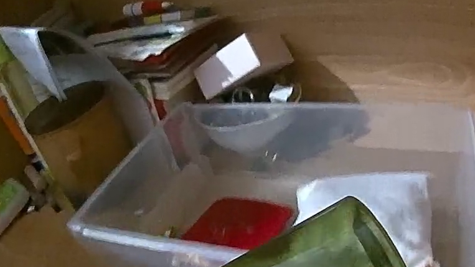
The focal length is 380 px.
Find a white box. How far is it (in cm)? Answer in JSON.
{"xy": [248, 56], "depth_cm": 32.7}
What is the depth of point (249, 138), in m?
0.343
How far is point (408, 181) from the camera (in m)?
0.261
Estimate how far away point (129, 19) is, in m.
0.370
